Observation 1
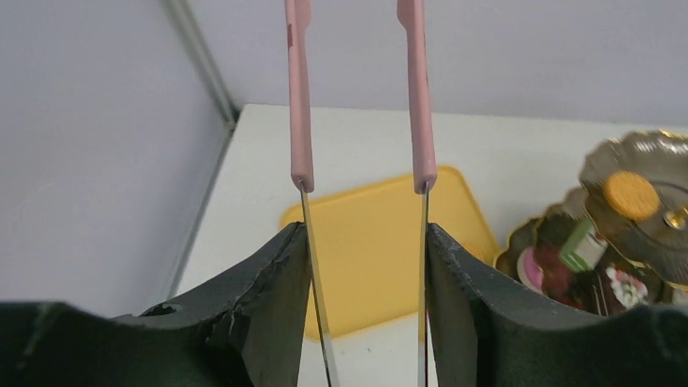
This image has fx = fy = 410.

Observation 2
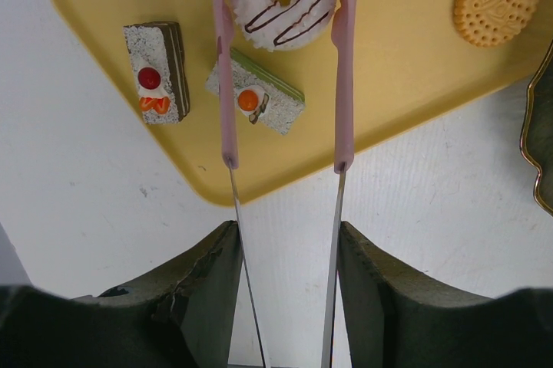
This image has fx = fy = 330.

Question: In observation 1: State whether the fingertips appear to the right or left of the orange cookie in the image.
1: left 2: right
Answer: 1

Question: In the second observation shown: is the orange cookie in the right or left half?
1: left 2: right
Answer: 2

